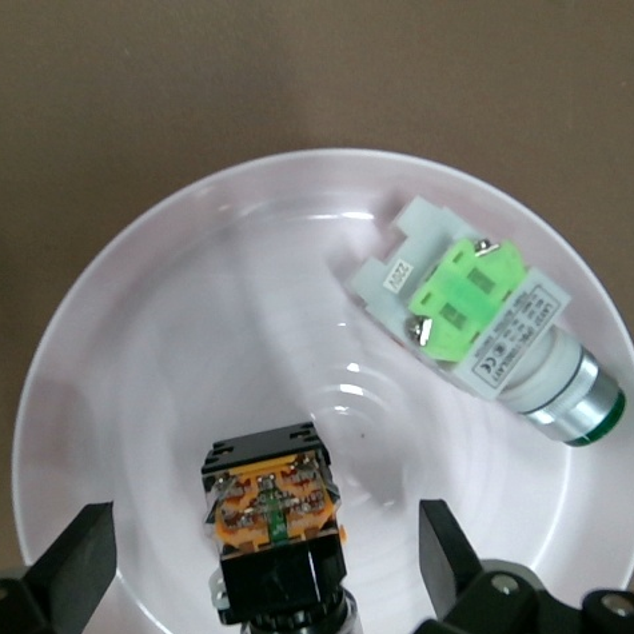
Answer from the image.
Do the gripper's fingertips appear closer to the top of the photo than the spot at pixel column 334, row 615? yes
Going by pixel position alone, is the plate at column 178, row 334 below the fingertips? no
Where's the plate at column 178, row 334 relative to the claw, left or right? left
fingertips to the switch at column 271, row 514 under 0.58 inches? no
